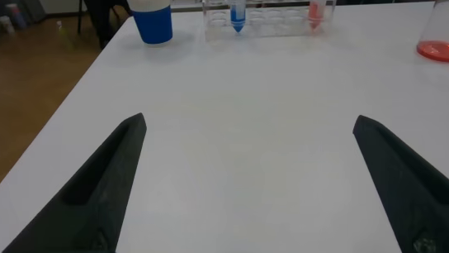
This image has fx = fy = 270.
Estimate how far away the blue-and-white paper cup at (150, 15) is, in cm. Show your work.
True size: about 6.2 cm
Edge pixels: (134, 16), (170, 14)
Size in the image = sqrt((170 - 134)^2 + (16 - 14)^2) = 36 px
Distance from the camera = focal length * true size / size in the image = 270 * 6.2 / 36 = 46.5 cm
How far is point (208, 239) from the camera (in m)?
0.226
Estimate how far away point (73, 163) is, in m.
0.297
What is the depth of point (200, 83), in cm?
40.6
